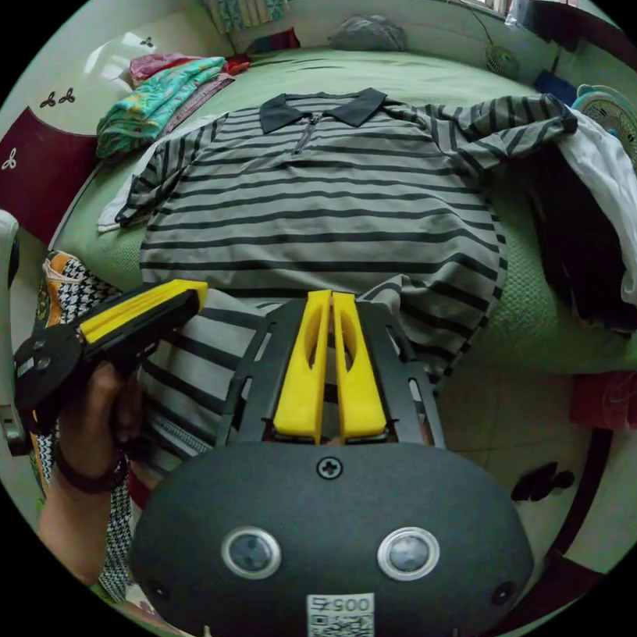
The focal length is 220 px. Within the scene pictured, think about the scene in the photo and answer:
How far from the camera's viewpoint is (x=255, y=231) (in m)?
0.231

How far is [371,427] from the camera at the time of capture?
0.201 ft

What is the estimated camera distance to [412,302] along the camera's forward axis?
7.12 inches

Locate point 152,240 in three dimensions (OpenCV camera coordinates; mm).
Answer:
(-257, -113, 267)

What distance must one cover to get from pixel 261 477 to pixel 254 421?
2.0cm

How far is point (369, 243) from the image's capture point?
19.6cm

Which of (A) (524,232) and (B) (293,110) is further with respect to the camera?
(B) (293,110)

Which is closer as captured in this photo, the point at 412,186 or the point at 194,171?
the point at 412,186

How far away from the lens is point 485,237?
171 millimetres

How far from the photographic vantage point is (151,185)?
11.19 inches

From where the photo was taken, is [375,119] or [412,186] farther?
[375,119]

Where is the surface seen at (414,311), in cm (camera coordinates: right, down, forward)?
(8.6, -0.5, 18.4)

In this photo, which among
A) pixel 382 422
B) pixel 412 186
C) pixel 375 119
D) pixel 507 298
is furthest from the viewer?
pixel 375 119

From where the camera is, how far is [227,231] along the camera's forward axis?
243 millimetres

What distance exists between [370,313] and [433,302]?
0.110m

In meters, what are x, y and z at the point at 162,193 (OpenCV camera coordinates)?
(-0.255, -0.191, 0.264)

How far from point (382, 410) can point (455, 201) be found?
9.85 inches

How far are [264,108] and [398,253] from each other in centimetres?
40.6

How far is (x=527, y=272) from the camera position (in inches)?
6.29

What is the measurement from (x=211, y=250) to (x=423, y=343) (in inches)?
10.27

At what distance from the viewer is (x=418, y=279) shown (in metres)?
0.183

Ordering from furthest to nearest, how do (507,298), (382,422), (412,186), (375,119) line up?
(375,119) > (412,186) > (507,298) > (382,422)

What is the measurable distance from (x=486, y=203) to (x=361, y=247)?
0.554ft
